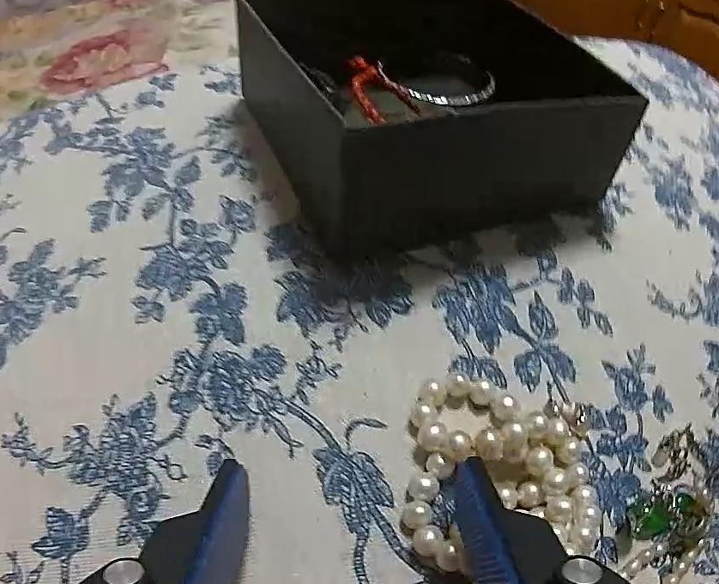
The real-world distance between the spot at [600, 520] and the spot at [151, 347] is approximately 0.141 meters.
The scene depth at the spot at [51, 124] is 0.231 meters.
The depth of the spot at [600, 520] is 0.122 meters.
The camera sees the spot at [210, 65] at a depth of 0.269 meters.
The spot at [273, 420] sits 0.143 meters from the camera.
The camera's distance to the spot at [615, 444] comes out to 0.146 meters.
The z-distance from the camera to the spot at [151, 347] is 0.155 meters.
